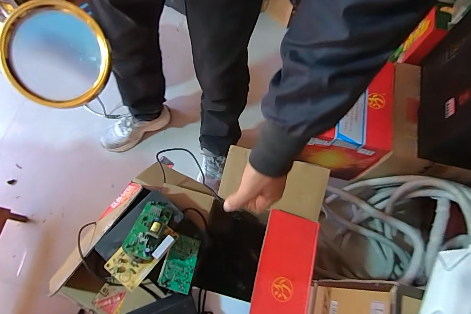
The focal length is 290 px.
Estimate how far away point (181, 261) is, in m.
0.648
